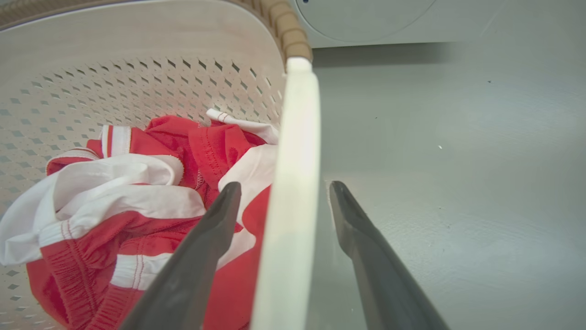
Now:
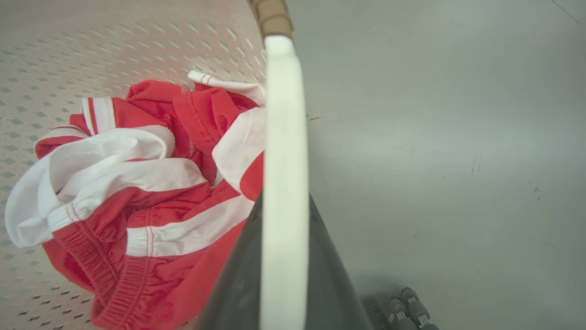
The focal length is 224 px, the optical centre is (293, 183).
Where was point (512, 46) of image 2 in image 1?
out of view
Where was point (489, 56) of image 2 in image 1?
out of view
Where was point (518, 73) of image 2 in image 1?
out of view
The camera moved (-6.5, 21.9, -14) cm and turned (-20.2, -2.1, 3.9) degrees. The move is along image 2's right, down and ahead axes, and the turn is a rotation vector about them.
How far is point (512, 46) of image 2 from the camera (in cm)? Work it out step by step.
In image 1: out of view, so can't triangulate
Depth ≈ 26.0 cm
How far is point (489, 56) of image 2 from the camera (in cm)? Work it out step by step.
In image 1: out of view, so can't triangulate
Depth ≈ 27.6 cm
